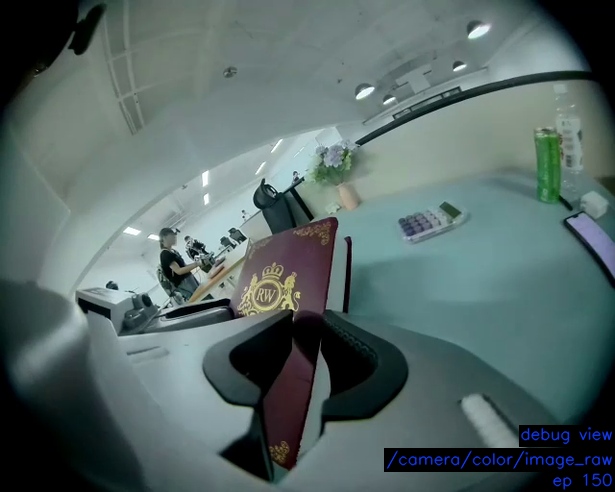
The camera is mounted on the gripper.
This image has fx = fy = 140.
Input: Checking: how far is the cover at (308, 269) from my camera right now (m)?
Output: 0.118
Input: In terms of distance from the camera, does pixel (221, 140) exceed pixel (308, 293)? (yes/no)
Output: Yes.
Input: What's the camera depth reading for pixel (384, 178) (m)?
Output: 0.531
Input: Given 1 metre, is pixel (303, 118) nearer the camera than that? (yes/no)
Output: No.
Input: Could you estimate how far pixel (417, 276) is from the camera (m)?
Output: 0.212
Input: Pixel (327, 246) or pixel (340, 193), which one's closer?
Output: pixel (327, 246)
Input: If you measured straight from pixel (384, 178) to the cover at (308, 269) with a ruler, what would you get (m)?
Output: 0.587
